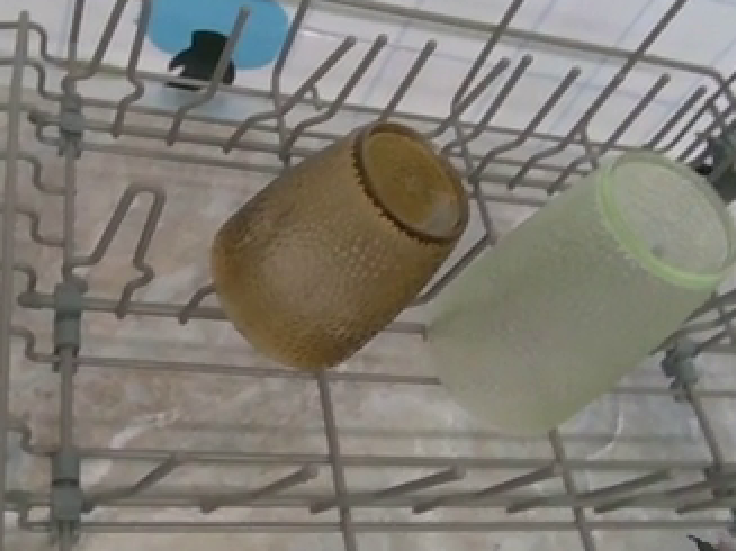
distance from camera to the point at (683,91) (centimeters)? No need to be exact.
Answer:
63 cm.
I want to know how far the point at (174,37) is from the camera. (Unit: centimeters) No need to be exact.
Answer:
51 cm.
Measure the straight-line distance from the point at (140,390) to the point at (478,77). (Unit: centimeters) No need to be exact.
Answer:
31 cm.
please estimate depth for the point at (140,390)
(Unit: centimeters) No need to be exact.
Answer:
38 cm.
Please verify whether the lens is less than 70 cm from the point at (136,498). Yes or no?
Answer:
Yes.
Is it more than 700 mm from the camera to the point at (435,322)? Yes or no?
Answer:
No.
